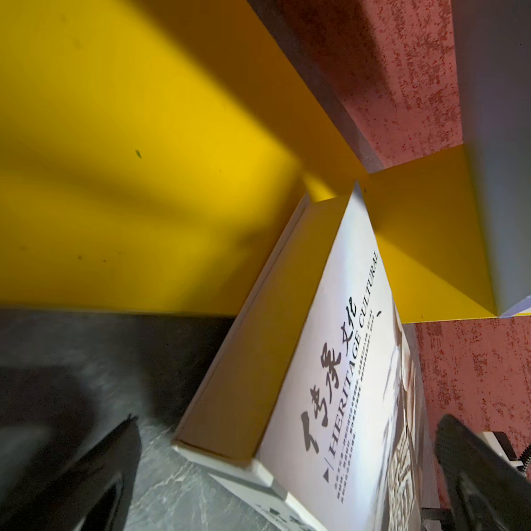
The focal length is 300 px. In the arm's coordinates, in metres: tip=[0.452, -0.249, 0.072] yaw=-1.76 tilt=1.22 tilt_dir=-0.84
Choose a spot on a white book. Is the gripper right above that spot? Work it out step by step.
White book: pixel (305, 423)
Spot straight below the gripper: (254, 429)
Gap right in the image: about 0.025 m
Gap up in the image: about 0.000 m
Image right, in the arm's axes = (cos(yaw), sin(yaw)) = (cos(-1.76), sin(-1.76)) = (-0.188, -0.982)
Image up, in the arm's axes = (-sin(yaw), cos(yaw)) = (0.982, -0.188)
Move = gap right * image right + gap up * image up = 0.025 * (-0.188, -0.982) + 0.000 * (0.982, -0.188) = (-0.005, -0.025) m
Goal = tip + move = (0.452, -0.249) + (-0.005, -0.025) = (0.447, -0.274) m
Length of the move = sqrt((-0.005)^2 + (-0.025)^2) = 0.025 m
Lined up (within 0.02 m)? 0.025 >= 0.02, so no
